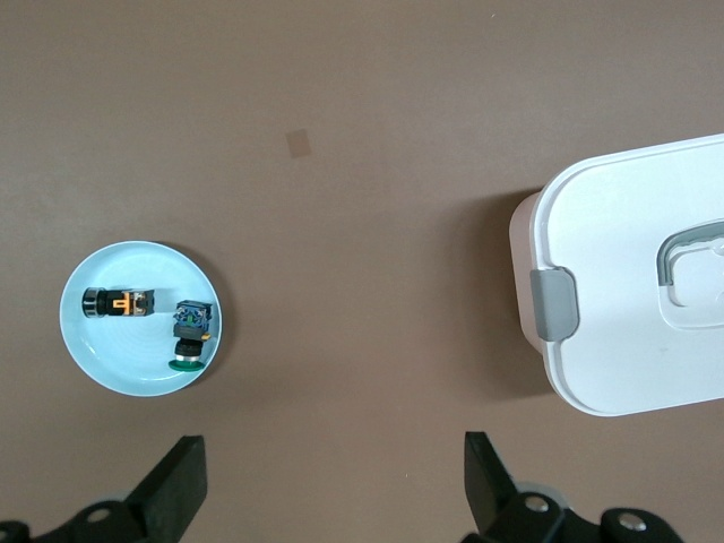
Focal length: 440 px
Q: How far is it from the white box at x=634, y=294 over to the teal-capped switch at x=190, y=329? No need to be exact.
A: 453 mm
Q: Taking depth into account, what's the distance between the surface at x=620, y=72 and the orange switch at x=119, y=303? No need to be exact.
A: 630 mm
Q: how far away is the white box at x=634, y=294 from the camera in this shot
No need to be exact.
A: 385 mm
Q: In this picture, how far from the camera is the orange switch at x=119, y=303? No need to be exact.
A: 480 mm
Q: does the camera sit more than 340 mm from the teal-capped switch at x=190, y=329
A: Yes
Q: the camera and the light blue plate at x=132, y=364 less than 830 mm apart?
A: Yes
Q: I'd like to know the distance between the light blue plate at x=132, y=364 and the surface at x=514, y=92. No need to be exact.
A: 559 mm
